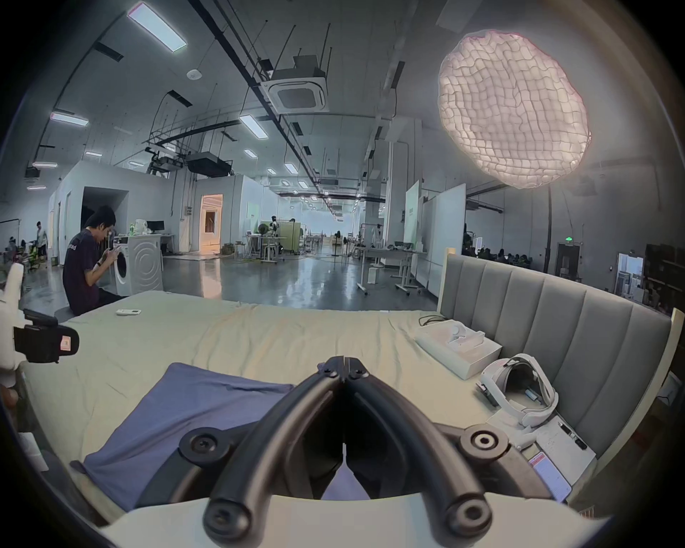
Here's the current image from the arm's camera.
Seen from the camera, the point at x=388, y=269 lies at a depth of 6.0 m.
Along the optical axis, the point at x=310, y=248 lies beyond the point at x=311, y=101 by 4.2 m.
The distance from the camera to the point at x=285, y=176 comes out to 7.2 m.
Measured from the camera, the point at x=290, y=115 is 5.0 m away.
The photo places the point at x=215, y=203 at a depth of 6.5 m.
